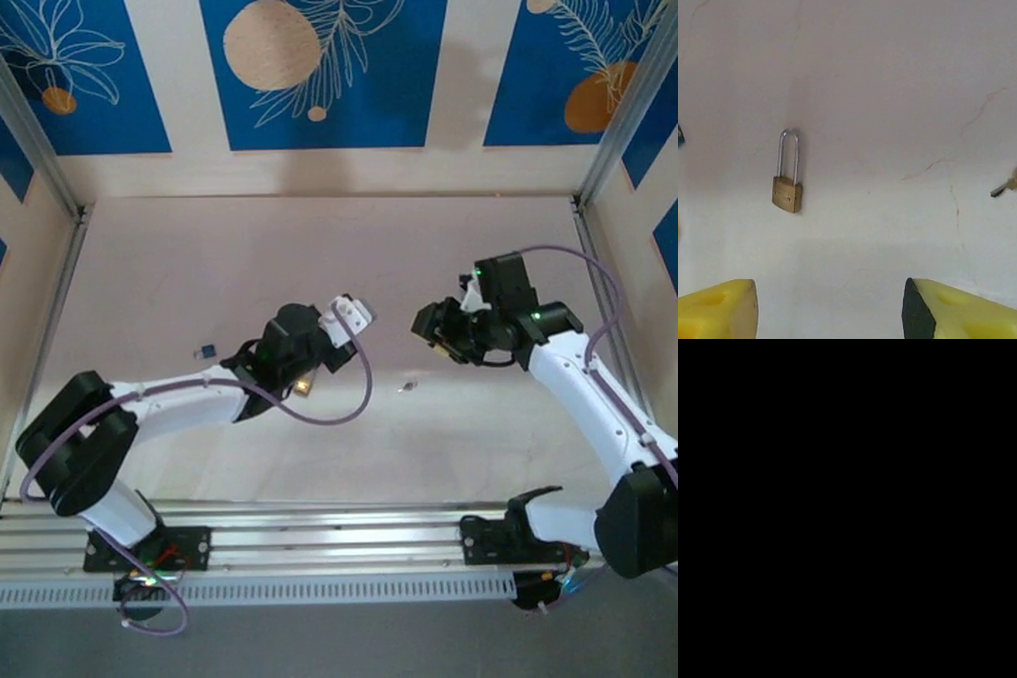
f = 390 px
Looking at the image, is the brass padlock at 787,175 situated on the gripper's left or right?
Left
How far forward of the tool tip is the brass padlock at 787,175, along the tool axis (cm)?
24.0 centimetres
